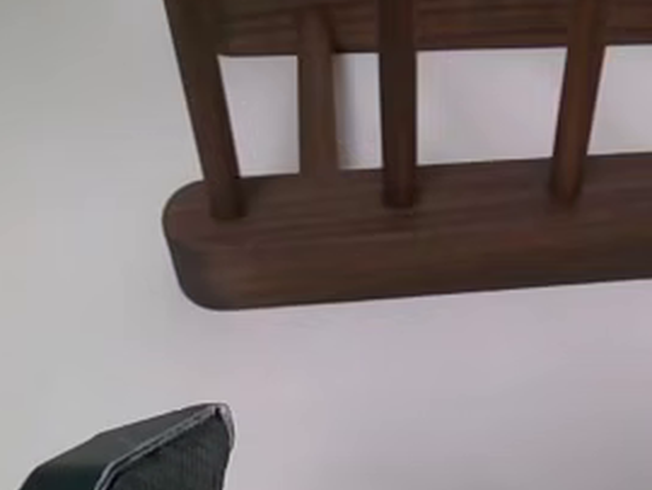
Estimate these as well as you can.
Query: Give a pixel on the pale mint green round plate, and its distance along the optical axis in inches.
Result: can't see any pale mint green round plate
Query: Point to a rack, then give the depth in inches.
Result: <614, 218>, 8.2 in
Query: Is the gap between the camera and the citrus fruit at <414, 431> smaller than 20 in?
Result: not in the image
